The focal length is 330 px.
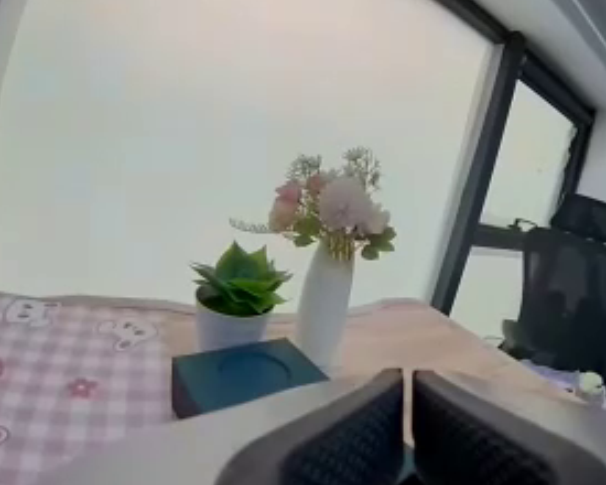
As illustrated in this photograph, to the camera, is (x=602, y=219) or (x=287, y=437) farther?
(x=602, y=219)

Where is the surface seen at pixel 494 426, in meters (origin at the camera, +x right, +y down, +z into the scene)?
(0.041, 0.044, 0.063)

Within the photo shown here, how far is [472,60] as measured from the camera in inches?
43.35

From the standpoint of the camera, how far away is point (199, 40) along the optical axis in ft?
2.696

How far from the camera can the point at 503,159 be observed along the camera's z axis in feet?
4.266

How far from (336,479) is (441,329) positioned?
72.8 cm

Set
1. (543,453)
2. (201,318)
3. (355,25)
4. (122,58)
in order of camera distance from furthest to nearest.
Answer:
(355,25)
(122,58)
(201,318)
(543,453)

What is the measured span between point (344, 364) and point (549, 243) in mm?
1100

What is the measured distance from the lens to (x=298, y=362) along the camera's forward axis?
16.37 inches

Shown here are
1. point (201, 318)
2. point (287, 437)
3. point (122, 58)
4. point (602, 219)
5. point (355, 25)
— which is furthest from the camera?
point (602, 219)

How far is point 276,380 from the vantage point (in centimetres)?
37.8

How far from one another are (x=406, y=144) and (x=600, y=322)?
43.48 inches

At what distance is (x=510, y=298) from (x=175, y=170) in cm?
171.2

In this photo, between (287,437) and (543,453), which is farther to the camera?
(287,437)

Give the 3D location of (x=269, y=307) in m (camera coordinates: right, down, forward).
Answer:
(-0.047, 0.090, 0.476)

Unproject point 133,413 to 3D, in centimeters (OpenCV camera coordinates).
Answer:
(-20.2, 19.4, 37.2)

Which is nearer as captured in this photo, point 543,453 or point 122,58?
point 543,453

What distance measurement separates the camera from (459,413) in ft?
0.250

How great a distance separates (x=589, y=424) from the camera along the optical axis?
0.053 meters

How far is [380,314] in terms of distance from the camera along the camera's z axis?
2.481 ft

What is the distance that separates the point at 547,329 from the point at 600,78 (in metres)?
1.224

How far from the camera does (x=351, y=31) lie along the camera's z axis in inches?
36.63

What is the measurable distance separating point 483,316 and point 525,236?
576mm
